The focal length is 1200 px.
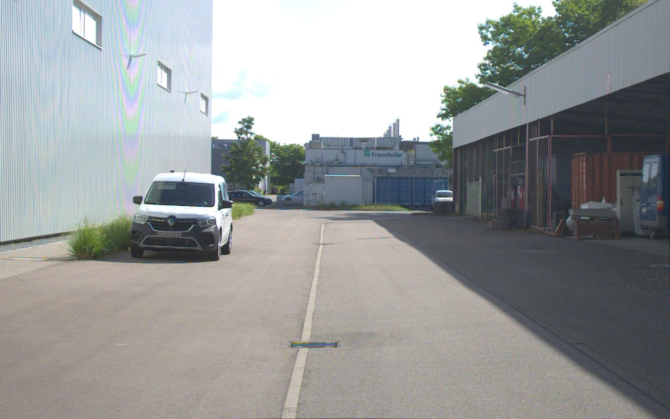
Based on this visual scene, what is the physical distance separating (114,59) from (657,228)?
17.1 meters

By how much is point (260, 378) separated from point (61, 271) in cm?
1113

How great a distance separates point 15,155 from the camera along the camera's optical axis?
2609 cm

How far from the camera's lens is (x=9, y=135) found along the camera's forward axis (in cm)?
2556

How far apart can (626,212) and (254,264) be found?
13831 mm

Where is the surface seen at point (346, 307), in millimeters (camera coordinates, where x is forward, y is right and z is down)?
(16052, 188, 1364)

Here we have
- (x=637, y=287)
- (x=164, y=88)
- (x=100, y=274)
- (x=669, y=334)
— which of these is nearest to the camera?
(x=669, y=334)

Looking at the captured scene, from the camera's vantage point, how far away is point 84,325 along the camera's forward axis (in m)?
13.0

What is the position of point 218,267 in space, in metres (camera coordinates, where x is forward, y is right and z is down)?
(22.55, -2.16, 1.16)

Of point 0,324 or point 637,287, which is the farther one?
point 637,287

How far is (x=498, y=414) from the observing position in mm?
8190

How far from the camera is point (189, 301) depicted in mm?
16217

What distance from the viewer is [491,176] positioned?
60190mm

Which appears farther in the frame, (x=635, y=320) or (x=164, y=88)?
(x=164, y=88)

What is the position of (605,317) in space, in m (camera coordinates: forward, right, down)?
(13.83, 3.16, 1.29)

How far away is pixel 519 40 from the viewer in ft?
252

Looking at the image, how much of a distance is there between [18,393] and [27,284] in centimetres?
896

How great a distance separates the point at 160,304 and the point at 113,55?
74.5 ft

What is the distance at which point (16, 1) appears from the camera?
2595 centimetres

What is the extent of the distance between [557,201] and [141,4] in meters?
16.4

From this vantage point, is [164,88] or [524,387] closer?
[524,387]

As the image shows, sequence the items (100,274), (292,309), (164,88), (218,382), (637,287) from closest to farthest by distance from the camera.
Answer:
(218,382) → (292,309) → (637,287) → (100,274) → (164,88)

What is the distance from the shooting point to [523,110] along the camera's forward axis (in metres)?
47.5
